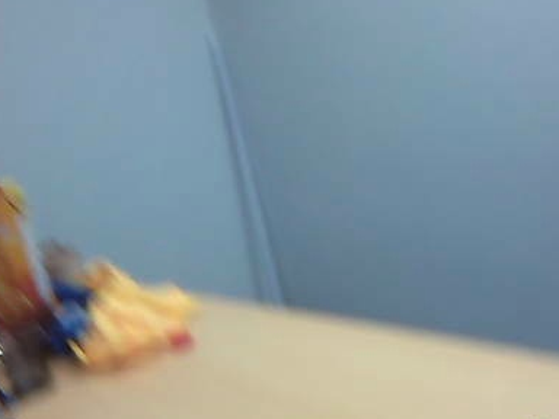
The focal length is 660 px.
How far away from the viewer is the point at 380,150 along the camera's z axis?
2.193m

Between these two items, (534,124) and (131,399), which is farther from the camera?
(534,124)

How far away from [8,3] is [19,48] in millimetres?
130

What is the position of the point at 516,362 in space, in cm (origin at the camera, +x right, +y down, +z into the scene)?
(25.4, 16.6, 69.9)

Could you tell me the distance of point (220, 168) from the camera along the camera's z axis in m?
2.620

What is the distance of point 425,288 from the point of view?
2.230 metres

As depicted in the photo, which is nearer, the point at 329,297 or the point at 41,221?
the point at 41,221

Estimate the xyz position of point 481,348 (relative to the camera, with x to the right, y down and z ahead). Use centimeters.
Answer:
(23.0, 15.9, 74.5)

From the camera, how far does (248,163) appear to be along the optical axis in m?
2.659

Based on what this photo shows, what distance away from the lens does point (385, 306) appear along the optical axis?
2381 millimetres

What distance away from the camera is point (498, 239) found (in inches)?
78.28

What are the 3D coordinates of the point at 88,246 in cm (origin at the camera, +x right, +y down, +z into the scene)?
(-61.0, 11.8, 219.7)

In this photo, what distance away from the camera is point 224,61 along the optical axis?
102.23 inches

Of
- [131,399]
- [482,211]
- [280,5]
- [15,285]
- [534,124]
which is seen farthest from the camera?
[280,5]

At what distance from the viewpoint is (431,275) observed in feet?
7.206

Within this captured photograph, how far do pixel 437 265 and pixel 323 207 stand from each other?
0.489 meters

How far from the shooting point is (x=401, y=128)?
2.118m

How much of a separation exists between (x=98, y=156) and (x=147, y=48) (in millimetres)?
433

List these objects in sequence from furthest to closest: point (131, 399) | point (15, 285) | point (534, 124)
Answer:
point (534, 124) → point (15, 285) → point (131, 399)

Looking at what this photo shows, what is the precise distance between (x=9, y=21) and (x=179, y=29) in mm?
635

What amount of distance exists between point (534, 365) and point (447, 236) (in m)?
1.452

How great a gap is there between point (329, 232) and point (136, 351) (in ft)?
5.207

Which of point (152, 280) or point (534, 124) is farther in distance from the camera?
point (152, 280)
